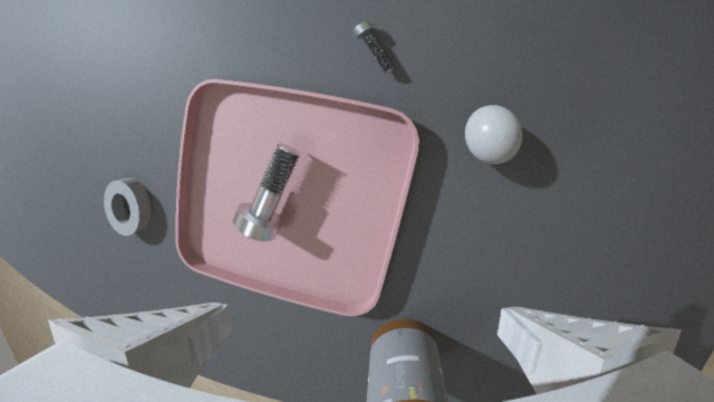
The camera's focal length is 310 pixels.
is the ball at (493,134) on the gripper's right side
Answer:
yes
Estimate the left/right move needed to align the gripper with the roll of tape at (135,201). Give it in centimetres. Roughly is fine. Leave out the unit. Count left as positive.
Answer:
22
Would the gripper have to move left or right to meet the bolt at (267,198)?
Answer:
left
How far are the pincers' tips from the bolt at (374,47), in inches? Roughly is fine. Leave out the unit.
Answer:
7
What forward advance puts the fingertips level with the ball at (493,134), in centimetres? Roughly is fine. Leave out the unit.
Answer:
9
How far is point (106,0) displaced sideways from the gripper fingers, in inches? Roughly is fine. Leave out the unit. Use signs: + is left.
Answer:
12
